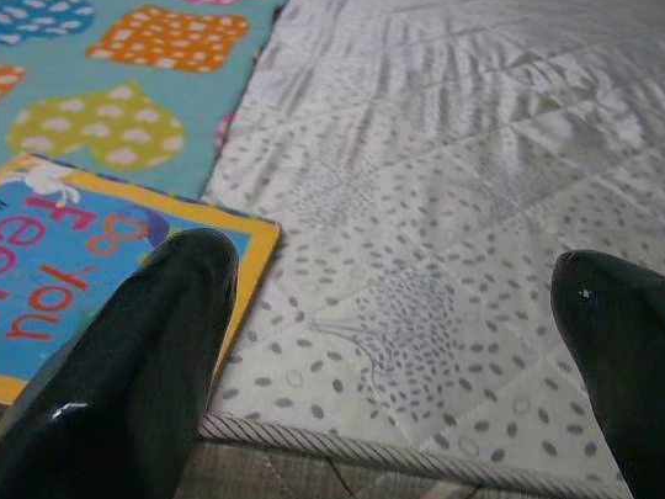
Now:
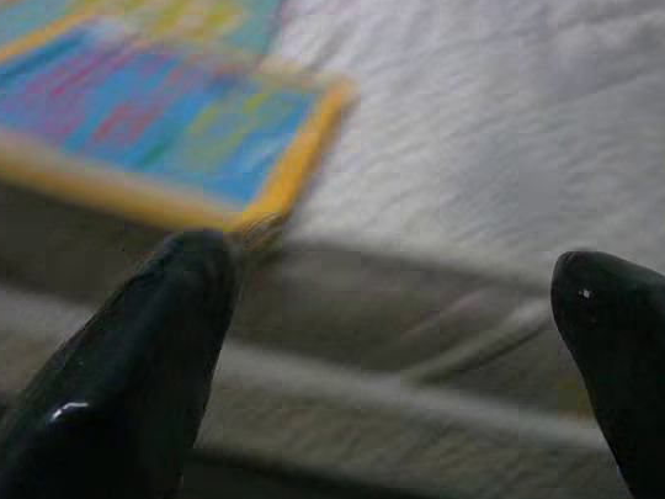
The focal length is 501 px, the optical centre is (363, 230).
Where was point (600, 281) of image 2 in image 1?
on the gripper
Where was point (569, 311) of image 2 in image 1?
on the gripper
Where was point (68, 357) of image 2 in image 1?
on the gripper
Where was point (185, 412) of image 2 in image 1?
on the gripper
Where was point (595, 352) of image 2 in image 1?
on the gripper
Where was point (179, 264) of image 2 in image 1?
on the gripper
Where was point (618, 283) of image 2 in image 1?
on the gripper
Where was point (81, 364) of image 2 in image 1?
on the gripper
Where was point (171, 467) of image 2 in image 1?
on the gripper
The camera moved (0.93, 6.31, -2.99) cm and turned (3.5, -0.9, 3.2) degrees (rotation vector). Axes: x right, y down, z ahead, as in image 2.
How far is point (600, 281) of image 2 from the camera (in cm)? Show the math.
Same point in image 1: it moves with the camera, so can't triangulate
Depth by eye ≈ 8.5 cm
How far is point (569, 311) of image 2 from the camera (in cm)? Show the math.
Same point in image 1: it moves with the camera, so can't triangulate
Depth by eye ≈ 9.6 cm
